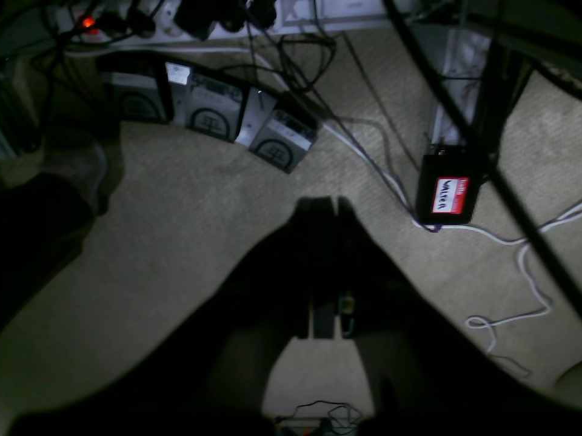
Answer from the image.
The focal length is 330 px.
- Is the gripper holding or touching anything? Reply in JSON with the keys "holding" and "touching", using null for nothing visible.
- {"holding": null, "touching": null}
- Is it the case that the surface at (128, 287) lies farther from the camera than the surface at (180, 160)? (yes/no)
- yes
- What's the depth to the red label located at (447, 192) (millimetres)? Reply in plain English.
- The camera sees the red label located at (447, 192) at a depth of 559 millimeters.
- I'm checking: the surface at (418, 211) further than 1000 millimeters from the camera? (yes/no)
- no
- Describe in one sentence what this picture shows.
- A dim view of a greyish-beige surface with a dark, blurry gripper in the foreground, a curved row of dark devices with pale panels, a small labelled black box, and assorted cables and equipment around the edges.
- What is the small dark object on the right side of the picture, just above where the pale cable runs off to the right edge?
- A black box with a red-and-white label
